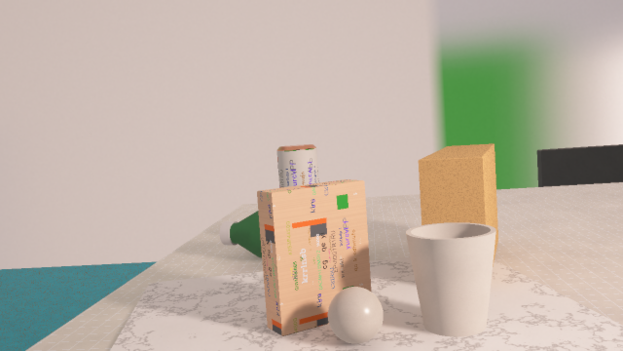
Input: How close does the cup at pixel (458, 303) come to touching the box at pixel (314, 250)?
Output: About 4 centimetres.
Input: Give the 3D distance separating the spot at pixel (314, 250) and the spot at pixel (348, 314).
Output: About 7 centimetres.
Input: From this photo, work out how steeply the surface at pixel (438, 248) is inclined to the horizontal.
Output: About 83 deg.
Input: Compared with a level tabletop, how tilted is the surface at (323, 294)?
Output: About 90 deg.
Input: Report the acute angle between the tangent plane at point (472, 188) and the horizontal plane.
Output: About 90 deg.
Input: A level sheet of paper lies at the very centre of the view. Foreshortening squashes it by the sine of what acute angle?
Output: About 5 deg.
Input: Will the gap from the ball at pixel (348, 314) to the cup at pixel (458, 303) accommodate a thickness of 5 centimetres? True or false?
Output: False.
